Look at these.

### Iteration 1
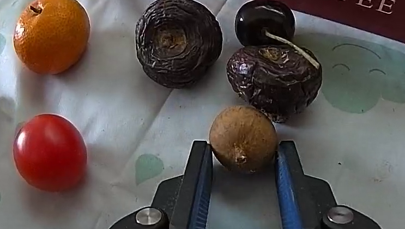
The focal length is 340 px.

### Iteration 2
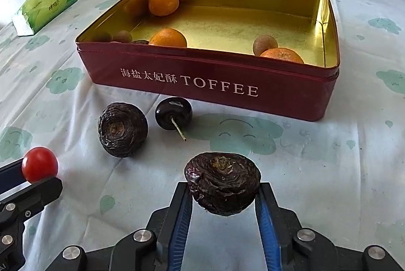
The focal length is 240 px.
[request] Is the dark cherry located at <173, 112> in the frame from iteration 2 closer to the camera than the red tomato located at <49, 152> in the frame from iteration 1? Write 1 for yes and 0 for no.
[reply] 0
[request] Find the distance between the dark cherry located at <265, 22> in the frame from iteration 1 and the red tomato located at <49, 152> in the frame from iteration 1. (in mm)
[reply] ~104 mm
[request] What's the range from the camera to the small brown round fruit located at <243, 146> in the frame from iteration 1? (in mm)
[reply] ~112 mm
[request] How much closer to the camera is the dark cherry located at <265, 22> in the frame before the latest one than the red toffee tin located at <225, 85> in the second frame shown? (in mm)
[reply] 30 mm
